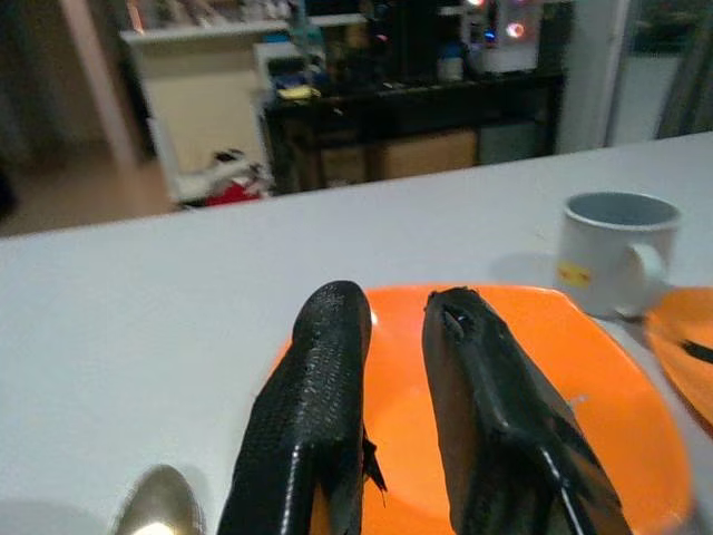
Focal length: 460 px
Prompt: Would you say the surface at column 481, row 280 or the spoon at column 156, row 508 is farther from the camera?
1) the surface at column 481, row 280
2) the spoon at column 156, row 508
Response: 1) the surface at column 481, row 280

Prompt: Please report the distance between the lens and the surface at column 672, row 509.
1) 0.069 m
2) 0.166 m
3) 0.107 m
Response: 2) 0.166 m

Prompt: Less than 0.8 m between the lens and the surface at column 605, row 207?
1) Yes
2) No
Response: 1) Yes

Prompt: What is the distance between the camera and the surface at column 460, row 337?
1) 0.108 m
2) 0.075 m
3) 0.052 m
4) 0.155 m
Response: 2) 0.075 m

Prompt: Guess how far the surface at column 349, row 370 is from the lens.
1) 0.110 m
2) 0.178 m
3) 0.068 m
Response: 3) 0.068 m

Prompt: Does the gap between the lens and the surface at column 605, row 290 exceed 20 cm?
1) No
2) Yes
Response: 2) Yes

